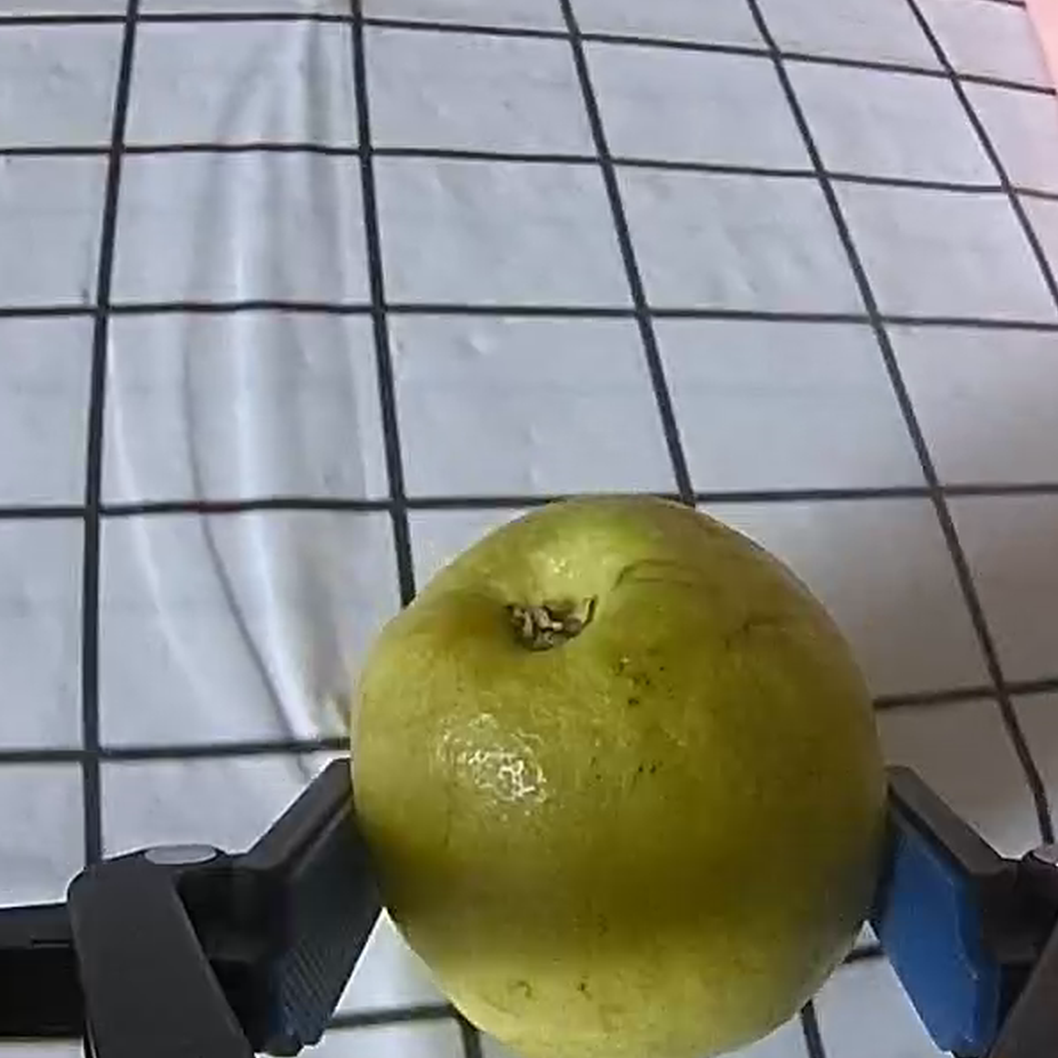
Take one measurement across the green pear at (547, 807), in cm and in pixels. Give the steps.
True span ≈ 5.0 cm
Endpoints: (371, 864), (871, 705)
Span in the image = √((871 − 371)² + (864 − 705)²) = 525 px
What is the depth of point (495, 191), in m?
0.249
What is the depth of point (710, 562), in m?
0.122
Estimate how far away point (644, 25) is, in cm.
29.0
